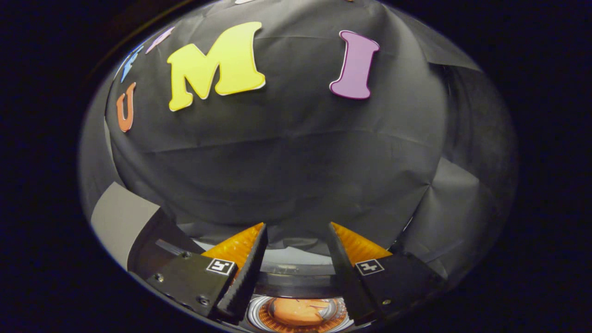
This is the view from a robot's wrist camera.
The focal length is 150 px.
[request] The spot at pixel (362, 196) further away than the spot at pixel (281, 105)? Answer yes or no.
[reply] Yes
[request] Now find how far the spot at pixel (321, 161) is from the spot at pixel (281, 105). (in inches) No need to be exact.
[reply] 10
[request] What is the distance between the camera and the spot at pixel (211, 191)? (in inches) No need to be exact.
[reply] 23
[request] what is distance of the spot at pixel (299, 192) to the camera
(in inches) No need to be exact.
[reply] 24
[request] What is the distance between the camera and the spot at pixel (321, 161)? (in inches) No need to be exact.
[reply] 21
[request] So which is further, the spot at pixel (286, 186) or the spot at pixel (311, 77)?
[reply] spot at pixel (286, 186)
